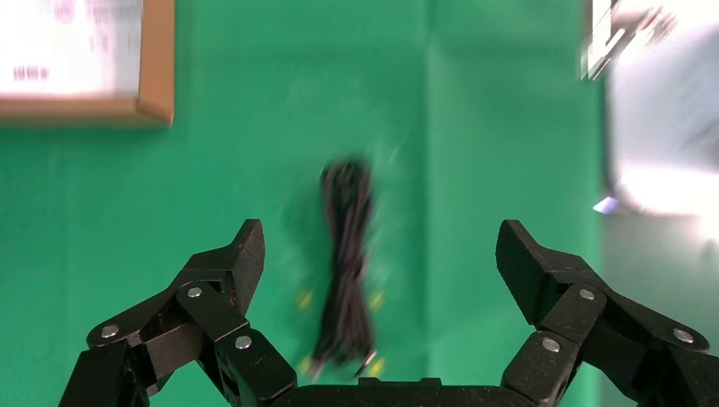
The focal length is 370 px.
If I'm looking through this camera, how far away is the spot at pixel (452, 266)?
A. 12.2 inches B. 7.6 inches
A
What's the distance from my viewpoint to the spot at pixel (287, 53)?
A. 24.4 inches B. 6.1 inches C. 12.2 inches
C
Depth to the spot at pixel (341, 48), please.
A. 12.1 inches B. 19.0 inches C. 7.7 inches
A
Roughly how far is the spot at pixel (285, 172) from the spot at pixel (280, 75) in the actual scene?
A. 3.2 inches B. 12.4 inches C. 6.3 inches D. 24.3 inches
A
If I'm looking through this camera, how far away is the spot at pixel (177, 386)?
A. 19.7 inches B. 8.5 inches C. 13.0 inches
C
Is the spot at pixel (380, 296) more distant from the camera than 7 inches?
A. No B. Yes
B
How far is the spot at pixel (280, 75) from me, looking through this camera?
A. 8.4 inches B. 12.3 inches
B
